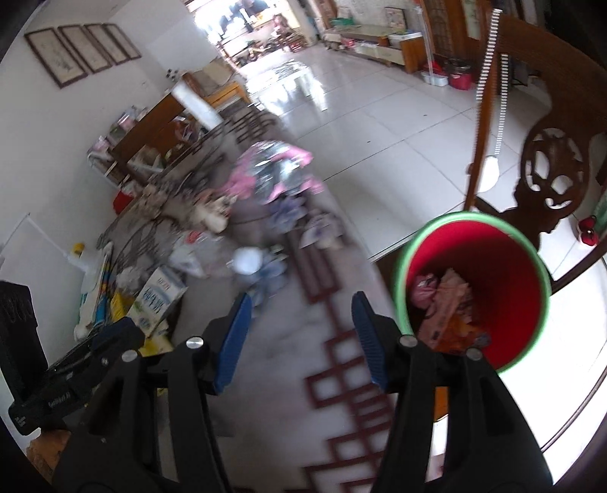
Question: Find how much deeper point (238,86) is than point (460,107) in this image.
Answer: 1.1 ft.

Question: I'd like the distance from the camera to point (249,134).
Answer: 1.7 ft.

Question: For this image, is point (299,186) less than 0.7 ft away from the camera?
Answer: No.

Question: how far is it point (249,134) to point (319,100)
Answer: 5.6 ft.

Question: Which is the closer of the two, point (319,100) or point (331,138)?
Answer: Point (331,138).

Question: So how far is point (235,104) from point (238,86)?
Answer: 0.7 ft.

